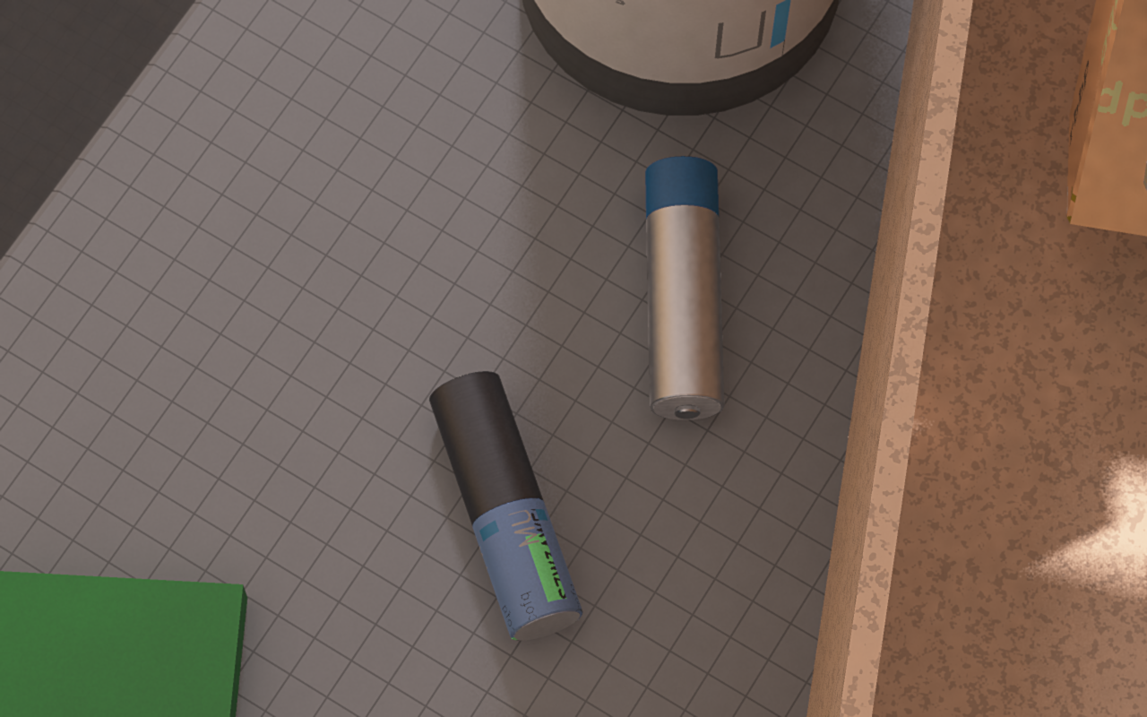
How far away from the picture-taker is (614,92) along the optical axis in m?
0.589

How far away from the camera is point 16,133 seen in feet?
4.901

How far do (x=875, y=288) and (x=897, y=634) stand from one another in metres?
0.065

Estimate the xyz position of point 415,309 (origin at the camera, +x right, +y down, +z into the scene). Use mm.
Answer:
(-31, -10, 577)

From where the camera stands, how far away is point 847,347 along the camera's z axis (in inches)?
22.63

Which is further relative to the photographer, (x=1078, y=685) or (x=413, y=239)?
(x=413, y=239)

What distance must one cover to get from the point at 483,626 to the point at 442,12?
0.426 feet

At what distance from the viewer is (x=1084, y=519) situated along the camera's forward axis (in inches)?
22.01

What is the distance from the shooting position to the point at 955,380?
1.867 ft

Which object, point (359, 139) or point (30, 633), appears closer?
point (30, 633)

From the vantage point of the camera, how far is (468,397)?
1.823ft

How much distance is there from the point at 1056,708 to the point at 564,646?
3.63 inches

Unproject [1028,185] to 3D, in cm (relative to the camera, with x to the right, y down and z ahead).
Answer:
(9.0, -3.4, 58.4)

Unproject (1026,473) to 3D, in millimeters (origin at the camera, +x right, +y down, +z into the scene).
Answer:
(86, 22, 562)

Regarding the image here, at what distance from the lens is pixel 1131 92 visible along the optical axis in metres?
0.540

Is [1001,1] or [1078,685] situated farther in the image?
[1001,1]

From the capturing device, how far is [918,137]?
474mm

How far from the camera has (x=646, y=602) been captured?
55.6 cm

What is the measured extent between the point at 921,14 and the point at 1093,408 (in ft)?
0.275

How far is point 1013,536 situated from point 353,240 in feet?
0.463

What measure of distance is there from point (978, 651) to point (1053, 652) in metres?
0.014
